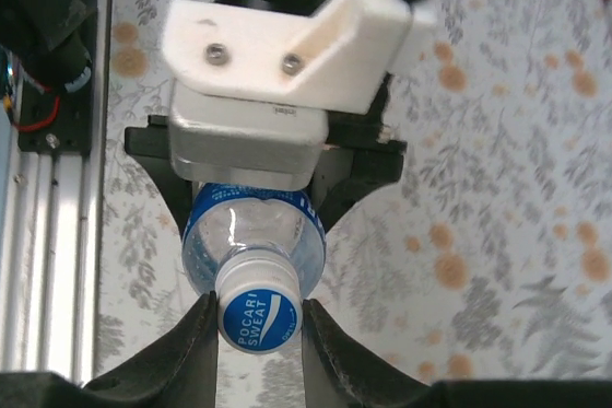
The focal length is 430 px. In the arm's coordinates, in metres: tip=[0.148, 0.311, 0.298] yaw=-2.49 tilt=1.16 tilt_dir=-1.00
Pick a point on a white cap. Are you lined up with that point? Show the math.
White cap: at (258, 316)
Going straight down, the gripper lands at: (262, 306)
Gap right in the image ~ -0.002 m
Gap up in the image ~ -0.005 m
Image right, in the arm's axes = (cos(yaw), sin(yaw)) = (cos(-2.49), sin(-2.49)) = (-0.795, -0.606)
Image up, in the arm's axes = (-sin(yaw), cos(yaw)) = (0.606, -0.795)
Move = gap right * image right + gap up * image up = -0.002 * (-0.795, -0.606) + (-0.005) * (0.606, -0.795) = (-0.001, 0.005) m
Goal = tip + move = (0.148, 0.311) + (-0.001, 0.005) = (0.147, 0.316) m
Distance to move = sqrt((-0.001)**2 + 0.005**2) = 0.005 m
Lined up (within 0.02 m)? 0.005 < 0.02, so yes
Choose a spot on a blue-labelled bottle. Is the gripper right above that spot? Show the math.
Blue-labelled bottle: at (252, 236)
Going straight down, the gripper lands at: (262, 306)
Gap right in the image ~ -0.002 m
Gap up in the image ~ 0.029 m
Image right, in the arm's axes = (cos(yaw), sin(yaw)) = (cos(-2.49), sin(-2.49)) = (-0.795, -0.606)
Image up, in the arm's axes = (-sin(yaw), cos(yaw)) = (0.606, -0.795)
Move = gap right * image right + gap up * image up = -0.002 * (-0.795, -0.606) + 0.029 * (0.606, -0.795) = (0.019, -0.022) m
Goal = tip + move = (0.148, 0.311) + (0.019, -0.022) = (0.167, 0.289) m
Distance to move = sqrt(0.019**2 + (-0.022)**2) = 0.029 m
Lined up (within 0.02 m)? 0.029 >= 0.02, so no
